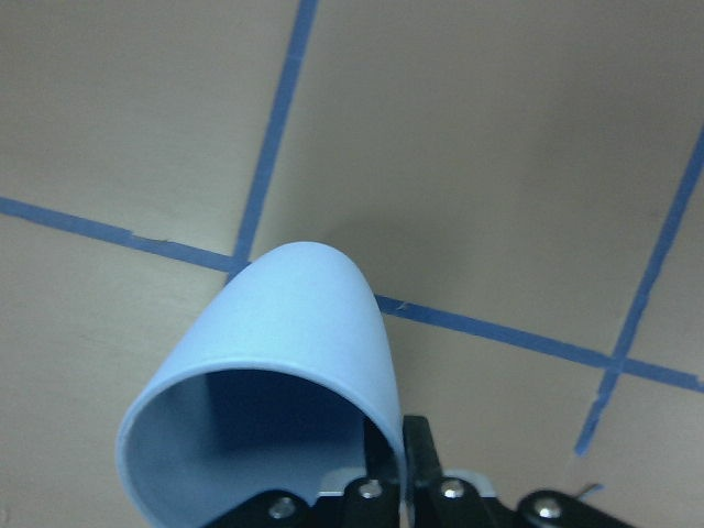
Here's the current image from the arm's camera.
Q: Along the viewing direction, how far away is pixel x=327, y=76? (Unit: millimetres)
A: 284 mm
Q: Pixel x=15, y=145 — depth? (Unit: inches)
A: 11.4 in
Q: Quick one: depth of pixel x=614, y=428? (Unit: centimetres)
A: 32.2 cm
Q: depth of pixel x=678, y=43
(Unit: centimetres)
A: 28.1 cm
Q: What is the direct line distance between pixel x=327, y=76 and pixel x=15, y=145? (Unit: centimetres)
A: 18.1 cm
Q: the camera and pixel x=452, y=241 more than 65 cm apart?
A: Nope
